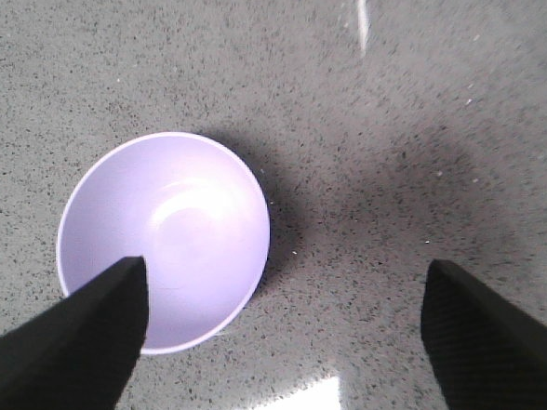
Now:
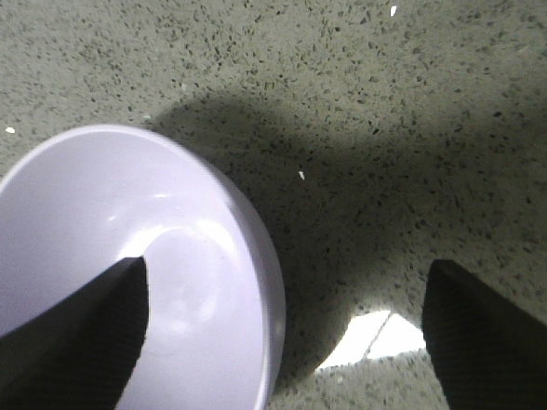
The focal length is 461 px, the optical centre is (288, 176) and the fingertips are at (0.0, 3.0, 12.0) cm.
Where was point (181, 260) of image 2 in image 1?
[189, 225]
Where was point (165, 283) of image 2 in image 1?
[177, 240]
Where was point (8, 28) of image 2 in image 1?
[43, 92]
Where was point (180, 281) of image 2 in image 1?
[188, 237]
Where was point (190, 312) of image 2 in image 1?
[195, 257]
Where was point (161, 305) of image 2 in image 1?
[175, 255]
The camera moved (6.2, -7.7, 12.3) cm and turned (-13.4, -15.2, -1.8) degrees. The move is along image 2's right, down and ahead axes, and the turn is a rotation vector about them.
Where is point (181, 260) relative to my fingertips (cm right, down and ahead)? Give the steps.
Match in image 1: (189, 225)
Lens distortion: small
With the camera's turn undone = (189, 225) rotated by (13.4, 15.2, 1.8) degrees = (313, 115)
Disparity in y = 115 - 260 = -145 px
Pixels from centre = 115 - 176 = -61 px
Depth = (focal length * move down - pixels from centre * move ahead) / disparity = (461 * (-7.7) - (-61) * 12.3) / (-145) = (-3549.7 - (-750.3)) / (-145) = -2799.4 / (-145) = 19.3 cm
Right of the camera = (x - centre x) * depth / focal length = (181 - 288) * 19.3 / 461 = -4.5 cm
Down from the camera = (y - centre y) * depth / focal length = (260 - 176) * 19.3 / 461 = 3.5 cm
From the fingertips = (right, down, depth) - fingertips = (-4.5, 3.5, 19.3) - (0.0, 3.0, 12.0) = (-4.5, 0.5, 7.3) cm
If I closed now, would that point be between the fingertips? no
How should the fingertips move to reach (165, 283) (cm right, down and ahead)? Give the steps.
Match in image 1: (177, 240)
Lens distortion: small
With the camera's turn undone = (177, 240) rotated by (13.4, 15.2, 1.8) degrees = (302, 129)
Disparity in y = 129 - 283 = -154 px
Pixels from centre = 129 - 176 = -47 px
Depth = (focal length * move down - pixels from centre * move ahead) / disparity = (461 * (-7.7) - (-47) * 12.3) / (-154) = (-3549.7 - (-578.1)) / (-154) = -2971.6 / (-154) = 19.3 cm
Right of the camera = (x - centre x) * depth / focal length = (165 - 288) * 19.3 / 461 = -5.1 cm
Down from the camera = (y - centre y) * depth / focal length = (283 - 176) * 19.3 / 461 = 4.5 cm
From the fingertips = (right, down, depth) - fingertips = (-5.1, 4.5, 19.3) - (0.0, 3.0, 12.0) = (-5.1, 1.5, 7.3) cm
If I closed now, would that point be between the fingertips? no
